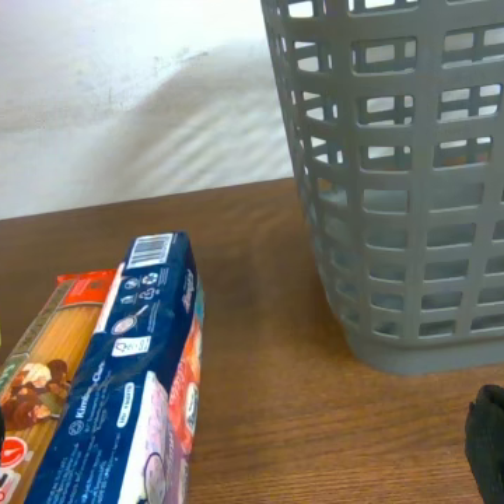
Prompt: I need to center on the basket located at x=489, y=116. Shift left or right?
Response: Right.

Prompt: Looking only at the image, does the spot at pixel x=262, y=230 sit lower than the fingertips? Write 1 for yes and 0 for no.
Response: 0.

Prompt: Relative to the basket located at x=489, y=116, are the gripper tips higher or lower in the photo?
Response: Lower.

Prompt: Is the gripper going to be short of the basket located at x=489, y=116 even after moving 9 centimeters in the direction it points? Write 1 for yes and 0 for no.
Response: 1

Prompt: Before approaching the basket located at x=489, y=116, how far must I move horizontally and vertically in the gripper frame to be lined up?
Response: Right: 10.0 centimeters; up: 4.0 centimeters.

